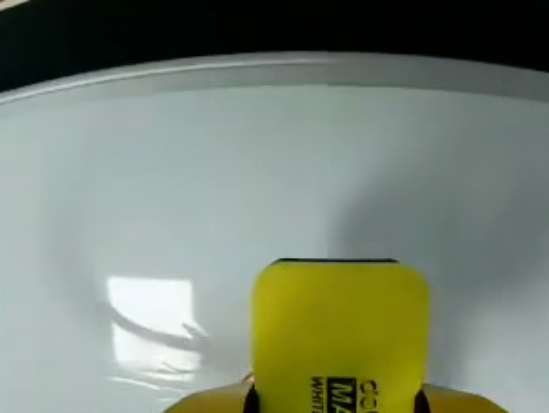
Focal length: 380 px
Depth of the spot at column 515, row 384 from the viewer? I need it in mm. Just the number.
155
What distance is the spot at column 120, row 42 from the camera at? I need it in mm. Just the number.
182
The spot at column 228, row 275 — depth? I need it in mm. Just the number.
173
Work out how far the spot at column 344, row 270 is from the camera's viewpoint. I need it in mm. Just the number.
93
what depth is the yellow eraser @ column 339, row 333 at
I need it in mm. Just the number.
92
How far do you reckon the spot at column 344, row 270 is from the yellow eraser @ column 339, row 333? I need it in mm. Just the number.
16
Where along the depth axis is the spot at column 535, row 110, counting from the camera? I need it in mm. Just the number.
153
Camera-to-spot at column 393, row 392 range? I need it in mm. Just the number.
87
